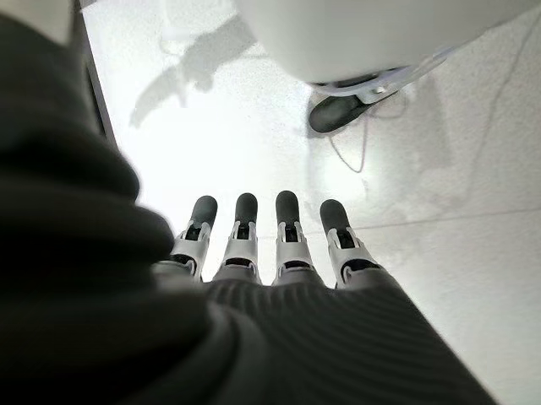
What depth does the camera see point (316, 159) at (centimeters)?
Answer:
Around 56 centimeters.
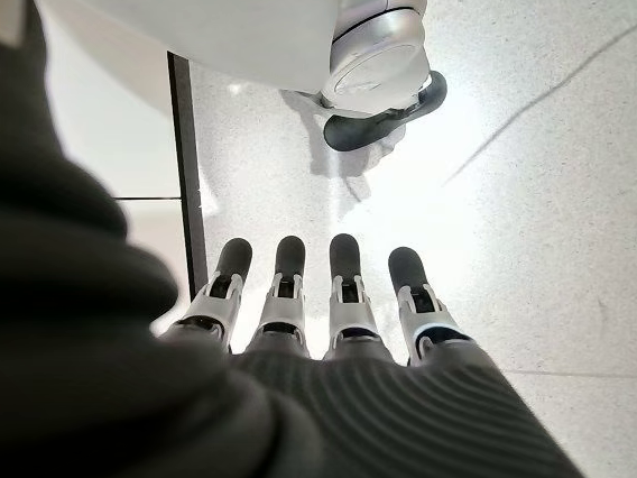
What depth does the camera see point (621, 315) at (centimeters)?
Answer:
Around 51 centimeters.
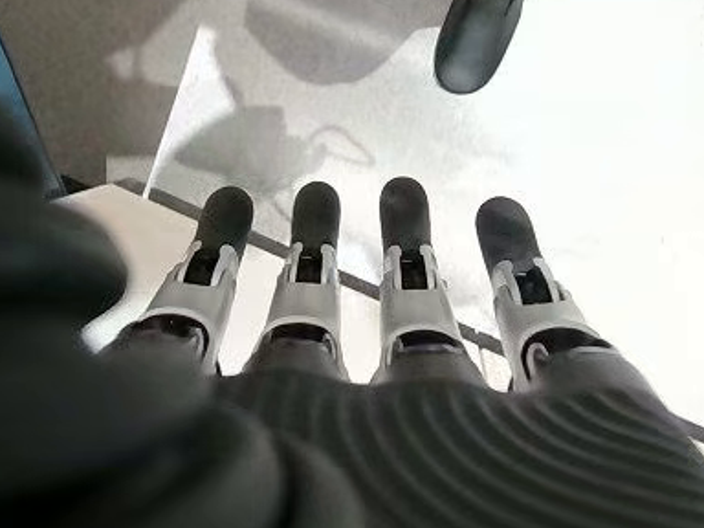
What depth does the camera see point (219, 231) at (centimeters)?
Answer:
Around 12 centimeters.
